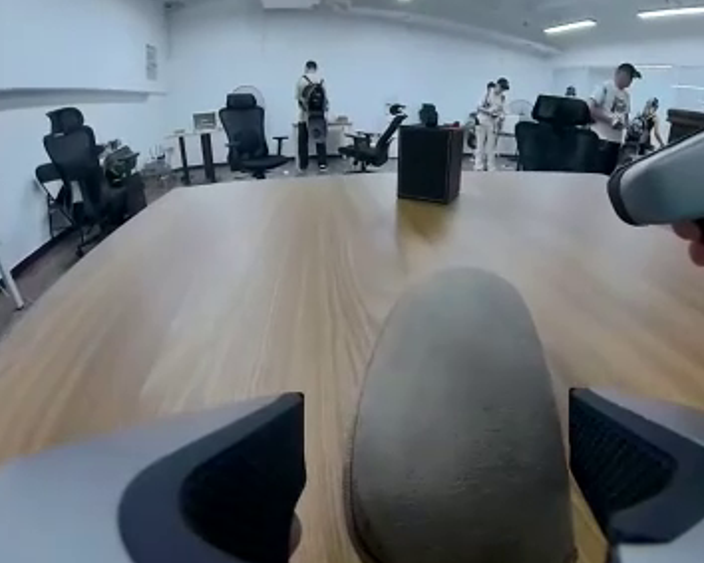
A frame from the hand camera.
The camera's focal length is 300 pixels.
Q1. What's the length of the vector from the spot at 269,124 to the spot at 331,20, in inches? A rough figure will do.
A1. 87 inches.

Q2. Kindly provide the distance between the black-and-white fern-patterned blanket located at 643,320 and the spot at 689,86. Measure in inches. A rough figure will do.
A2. No black-and-white fern-patterned blanket in this image.

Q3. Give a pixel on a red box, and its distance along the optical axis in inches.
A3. Not in the image.

